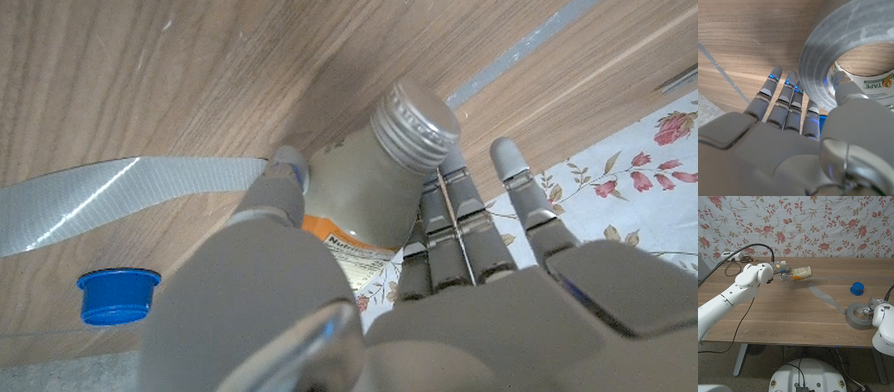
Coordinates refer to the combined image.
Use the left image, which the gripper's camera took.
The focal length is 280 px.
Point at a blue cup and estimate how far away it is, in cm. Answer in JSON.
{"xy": [117, 294], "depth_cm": 34.4}
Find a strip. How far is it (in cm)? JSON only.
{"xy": [111, 198], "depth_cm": 22.5}
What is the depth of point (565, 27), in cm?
22.7
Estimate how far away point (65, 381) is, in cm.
59.5
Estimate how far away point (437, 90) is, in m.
0.24
